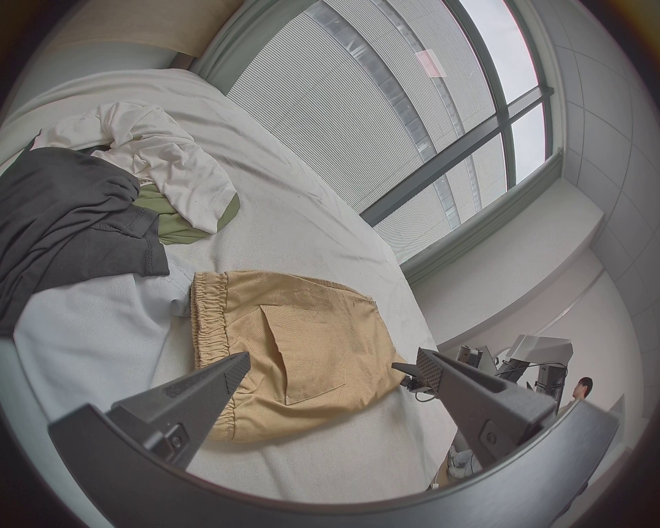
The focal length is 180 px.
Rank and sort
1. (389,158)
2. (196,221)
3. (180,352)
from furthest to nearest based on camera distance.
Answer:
1. (389,158)
2. (196,221)
3. (180,352)

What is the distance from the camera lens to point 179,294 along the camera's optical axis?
0.454 ft

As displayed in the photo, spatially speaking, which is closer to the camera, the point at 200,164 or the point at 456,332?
the point at 200,164

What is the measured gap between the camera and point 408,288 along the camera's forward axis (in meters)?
1.218

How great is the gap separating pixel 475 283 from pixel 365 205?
1.441 m

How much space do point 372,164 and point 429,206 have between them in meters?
0.659

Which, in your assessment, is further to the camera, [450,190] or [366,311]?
[450,190]

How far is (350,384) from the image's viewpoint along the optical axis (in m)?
0.234

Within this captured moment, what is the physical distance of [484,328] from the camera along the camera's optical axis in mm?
1563

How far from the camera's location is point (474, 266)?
63.83 inches

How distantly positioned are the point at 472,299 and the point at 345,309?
1893 mm

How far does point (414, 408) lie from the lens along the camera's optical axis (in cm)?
37.1

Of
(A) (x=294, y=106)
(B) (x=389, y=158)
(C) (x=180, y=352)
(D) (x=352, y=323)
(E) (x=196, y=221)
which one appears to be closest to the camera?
(C) (x=180, y=352)

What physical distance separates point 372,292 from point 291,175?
0.523 meters

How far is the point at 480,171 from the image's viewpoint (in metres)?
1.196

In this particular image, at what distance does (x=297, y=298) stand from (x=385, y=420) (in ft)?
1.013

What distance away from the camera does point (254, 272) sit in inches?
7.63

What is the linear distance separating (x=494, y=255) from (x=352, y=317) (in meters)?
2.085

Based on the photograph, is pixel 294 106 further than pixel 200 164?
Yes

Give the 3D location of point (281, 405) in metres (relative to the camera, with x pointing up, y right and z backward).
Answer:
(-0.134, -0.046, -0.139)

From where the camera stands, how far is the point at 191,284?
161 millimetres

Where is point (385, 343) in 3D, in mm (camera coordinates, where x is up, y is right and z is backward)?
(-202, 142, -417)

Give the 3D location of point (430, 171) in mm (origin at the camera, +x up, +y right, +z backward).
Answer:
(725, 783, -1174)
